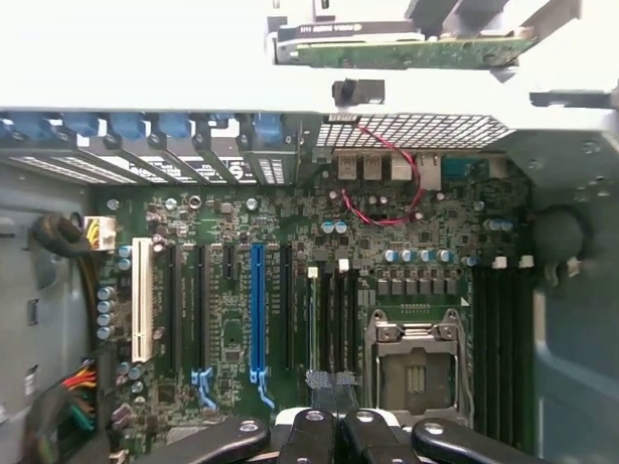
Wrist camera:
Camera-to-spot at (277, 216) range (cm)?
I'd estimate 30cm.

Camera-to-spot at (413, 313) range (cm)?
I'd estimate 30cm.

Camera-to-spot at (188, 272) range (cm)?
I'd estimate 29cm.

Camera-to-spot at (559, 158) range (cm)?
I'd estimate 22cm.

